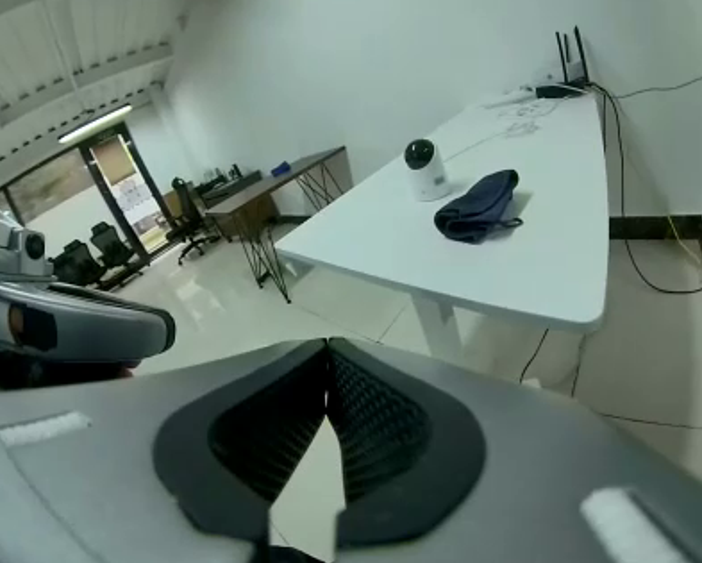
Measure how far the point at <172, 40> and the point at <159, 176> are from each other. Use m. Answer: ~2.330 m.
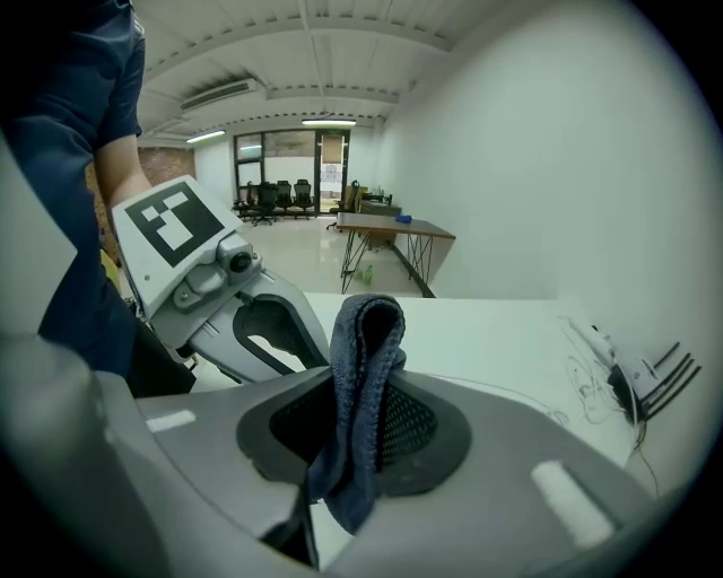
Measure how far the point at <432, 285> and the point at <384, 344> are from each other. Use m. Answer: ~1.706 m.
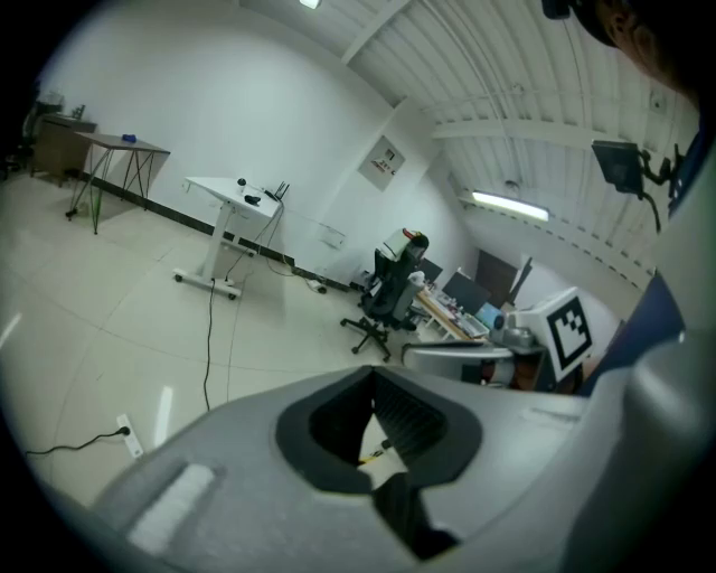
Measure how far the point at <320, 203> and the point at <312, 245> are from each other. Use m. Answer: ~0.538 m.
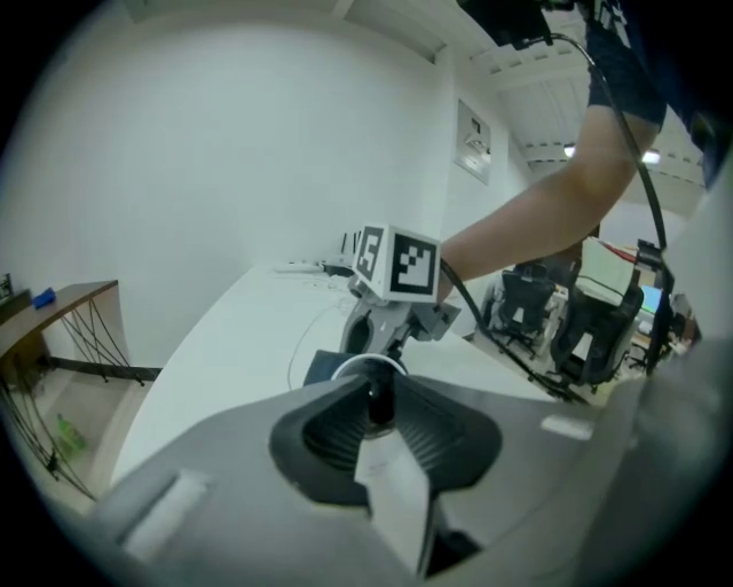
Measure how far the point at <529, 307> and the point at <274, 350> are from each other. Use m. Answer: ~1.906 m.
